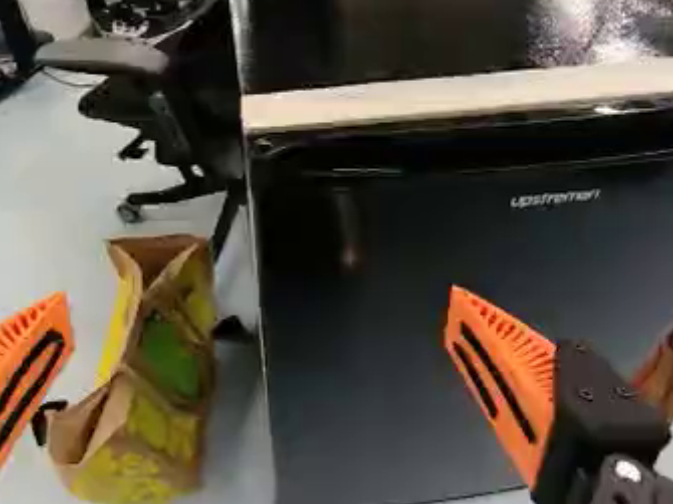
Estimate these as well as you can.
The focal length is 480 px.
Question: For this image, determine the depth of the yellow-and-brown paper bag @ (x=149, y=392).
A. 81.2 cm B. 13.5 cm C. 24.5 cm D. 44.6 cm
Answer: A

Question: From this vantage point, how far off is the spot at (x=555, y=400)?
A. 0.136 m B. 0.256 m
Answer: A

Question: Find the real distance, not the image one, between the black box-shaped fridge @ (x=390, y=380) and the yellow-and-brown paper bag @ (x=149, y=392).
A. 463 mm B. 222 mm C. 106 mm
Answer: A

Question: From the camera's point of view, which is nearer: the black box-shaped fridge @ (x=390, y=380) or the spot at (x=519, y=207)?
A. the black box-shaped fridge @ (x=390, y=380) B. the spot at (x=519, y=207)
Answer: B

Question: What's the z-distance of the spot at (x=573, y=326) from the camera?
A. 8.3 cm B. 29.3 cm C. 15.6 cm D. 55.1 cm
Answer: D

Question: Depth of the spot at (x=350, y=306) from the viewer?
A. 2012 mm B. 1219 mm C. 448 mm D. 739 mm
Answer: C

